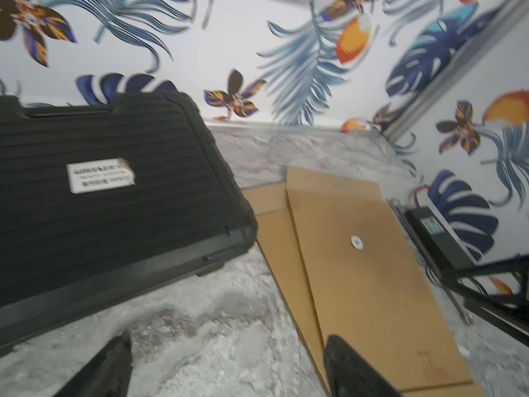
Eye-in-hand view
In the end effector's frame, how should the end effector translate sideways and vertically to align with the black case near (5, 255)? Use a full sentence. Aligning the claw with the black case near (5, 255) in the gripper frame takes 19 cm to the left and 4 cm down.
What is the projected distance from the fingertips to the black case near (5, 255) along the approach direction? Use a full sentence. The forward offset of the black case near (5, 255) from the gripper's fingertips along the approach axis is 11 cm.
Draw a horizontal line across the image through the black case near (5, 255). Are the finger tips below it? Yes.
